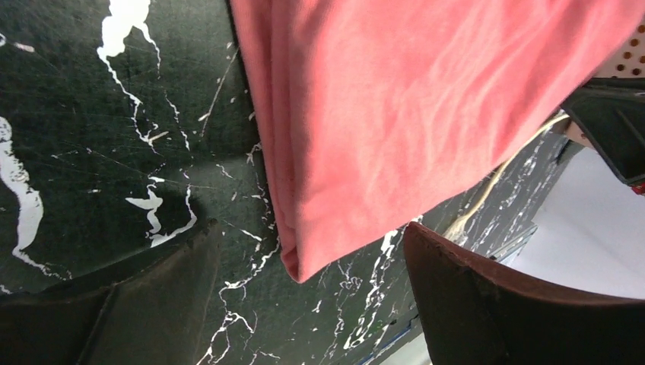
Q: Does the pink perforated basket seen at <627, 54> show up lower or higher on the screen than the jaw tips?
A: higher
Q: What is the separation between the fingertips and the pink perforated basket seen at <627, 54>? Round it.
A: 45 cm
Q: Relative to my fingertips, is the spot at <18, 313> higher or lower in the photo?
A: lower
